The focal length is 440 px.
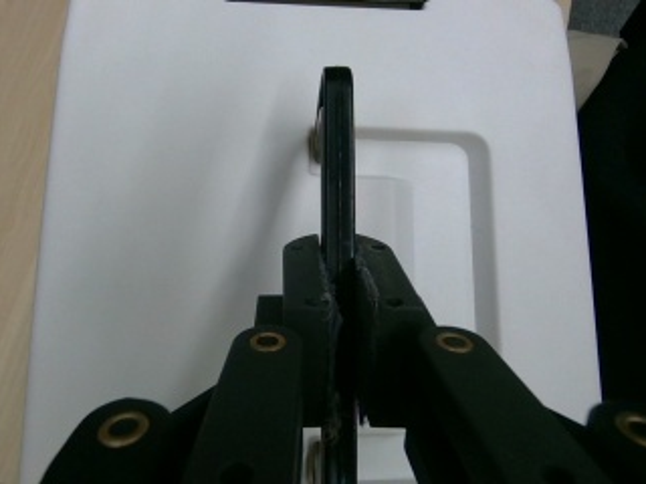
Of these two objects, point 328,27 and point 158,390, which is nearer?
point 158,390

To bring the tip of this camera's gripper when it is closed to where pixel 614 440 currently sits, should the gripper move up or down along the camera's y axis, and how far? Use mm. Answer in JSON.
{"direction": "down", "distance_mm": 18}

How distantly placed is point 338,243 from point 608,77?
0.477m

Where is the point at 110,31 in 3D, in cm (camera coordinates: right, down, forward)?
(-9.3, -9.2, 18.4)

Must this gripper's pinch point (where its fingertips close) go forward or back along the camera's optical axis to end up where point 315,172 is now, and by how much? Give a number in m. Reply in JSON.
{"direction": "forward", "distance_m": 0.074}

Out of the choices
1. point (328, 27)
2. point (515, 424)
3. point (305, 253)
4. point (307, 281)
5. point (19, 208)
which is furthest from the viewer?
point (19, 208)

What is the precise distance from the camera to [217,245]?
7.02 inches

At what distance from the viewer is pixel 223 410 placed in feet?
0.191

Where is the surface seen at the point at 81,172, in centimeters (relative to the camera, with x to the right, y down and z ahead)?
(-10.0, -2.9, 17.4)

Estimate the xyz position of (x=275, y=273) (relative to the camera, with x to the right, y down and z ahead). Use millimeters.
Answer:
(-20, 13, 180)

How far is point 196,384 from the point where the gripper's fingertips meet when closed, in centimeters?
9.0

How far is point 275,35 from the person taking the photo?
0.639ft

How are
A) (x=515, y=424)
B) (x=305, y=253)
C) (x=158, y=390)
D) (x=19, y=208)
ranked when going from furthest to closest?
1. (x=19, y=208)
2. (x=158, y=390)
3. (x=305, y=253)
4. (x=515, y=424)

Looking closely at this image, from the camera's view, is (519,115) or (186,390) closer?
(186,390)

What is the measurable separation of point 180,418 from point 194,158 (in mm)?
138

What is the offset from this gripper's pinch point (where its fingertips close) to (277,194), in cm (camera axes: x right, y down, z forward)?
(-2.2, -2.8, 7.1)

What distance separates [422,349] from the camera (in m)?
0.073

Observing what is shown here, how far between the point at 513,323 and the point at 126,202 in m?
0.171

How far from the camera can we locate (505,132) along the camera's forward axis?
0.205m

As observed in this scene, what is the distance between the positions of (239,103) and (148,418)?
155 millimetres

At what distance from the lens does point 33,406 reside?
15.9cm

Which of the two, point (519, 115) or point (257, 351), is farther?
point (519, 115)

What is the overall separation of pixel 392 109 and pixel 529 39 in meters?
0.078

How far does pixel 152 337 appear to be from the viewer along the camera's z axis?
0.169 meters

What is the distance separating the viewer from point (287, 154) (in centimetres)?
18.8

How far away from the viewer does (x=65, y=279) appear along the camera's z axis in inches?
6.59

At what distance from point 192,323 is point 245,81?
106 mm
